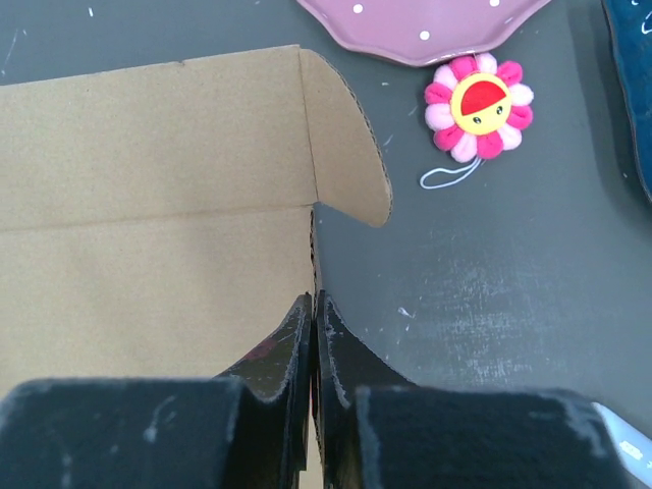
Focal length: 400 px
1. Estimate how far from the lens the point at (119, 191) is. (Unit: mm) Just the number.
173
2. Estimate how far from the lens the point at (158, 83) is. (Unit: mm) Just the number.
154
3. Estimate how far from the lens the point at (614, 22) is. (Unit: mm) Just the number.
241
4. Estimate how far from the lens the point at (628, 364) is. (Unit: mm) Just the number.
255
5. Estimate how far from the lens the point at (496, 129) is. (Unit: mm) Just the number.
262
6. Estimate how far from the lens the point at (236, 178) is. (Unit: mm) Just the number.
165
